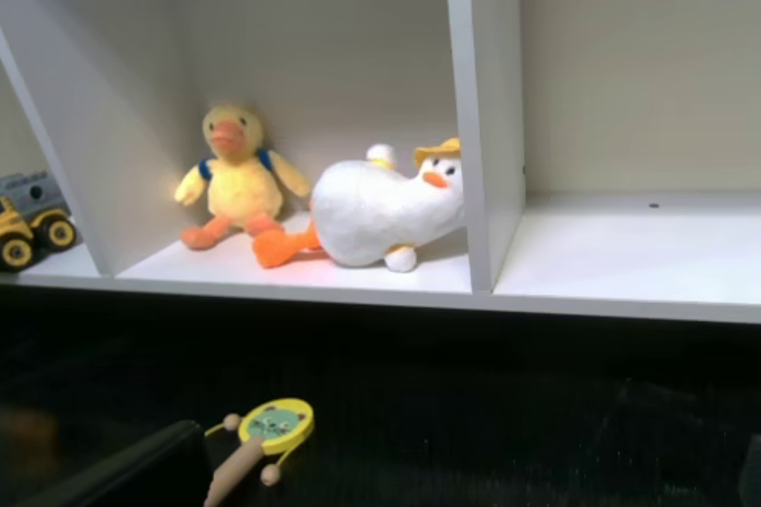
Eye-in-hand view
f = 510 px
If the jaws kept going straight ahead, would they pass within 5 centimetres of the white goose plush? -> No.
How far must the jaws travel forward to reach the level of the yellow duck in cm? Just the number. -> 36.3
how far forward must the claw go to be level with the rattle
Use cm. Just the number. -> 17.9
